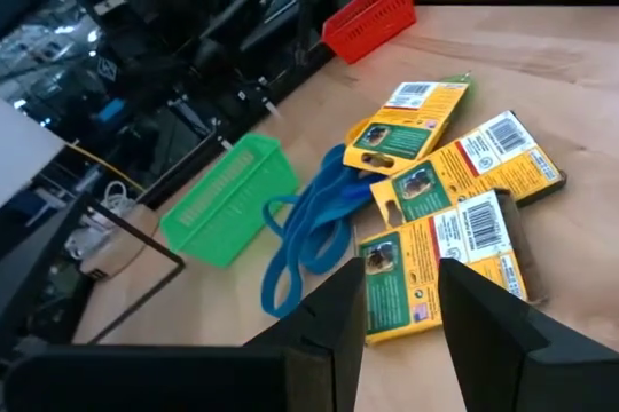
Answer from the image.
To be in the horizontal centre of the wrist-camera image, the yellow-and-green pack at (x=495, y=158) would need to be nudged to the left.
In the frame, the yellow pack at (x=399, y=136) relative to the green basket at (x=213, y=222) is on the right.
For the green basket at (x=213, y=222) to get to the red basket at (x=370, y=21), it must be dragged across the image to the right.
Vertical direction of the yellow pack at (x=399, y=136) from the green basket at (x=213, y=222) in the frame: up
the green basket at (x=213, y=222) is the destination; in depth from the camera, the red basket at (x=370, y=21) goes closer
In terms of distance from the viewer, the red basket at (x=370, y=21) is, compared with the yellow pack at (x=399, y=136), farther.
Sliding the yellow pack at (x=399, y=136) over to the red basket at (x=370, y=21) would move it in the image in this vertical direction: up.
